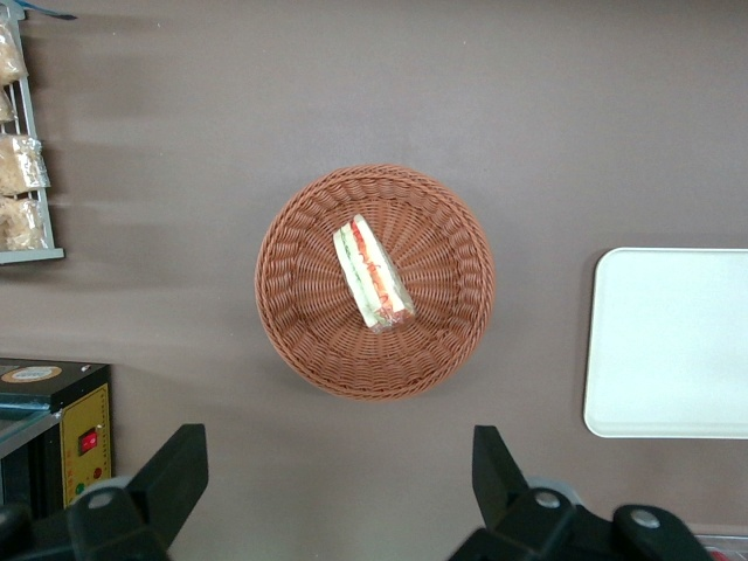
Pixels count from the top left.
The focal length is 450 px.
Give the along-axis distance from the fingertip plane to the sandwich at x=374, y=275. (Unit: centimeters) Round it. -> The sandwich at x=374, y=275 is 35 centimeters ahead.
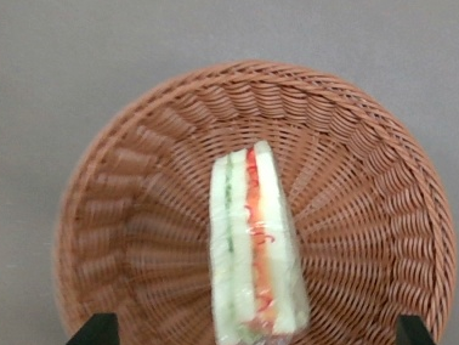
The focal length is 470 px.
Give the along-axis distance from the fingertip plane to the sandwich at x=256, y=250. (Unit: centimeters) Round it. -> The sandwich at x=256, y=250 is 13 centimeters ahead.
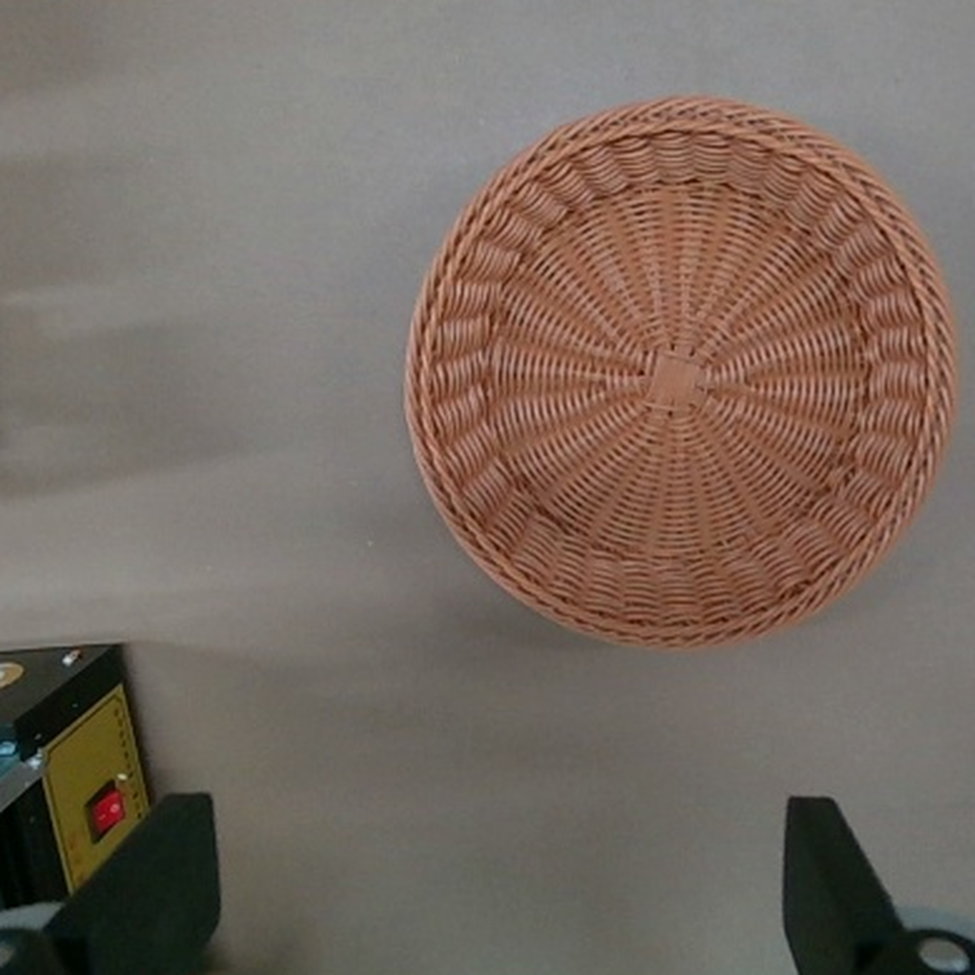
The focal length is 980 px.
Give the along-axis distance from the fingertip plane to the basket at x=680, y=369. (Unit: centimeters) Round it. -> The basket at x=680, y=369 is 41 centimeters ahead.
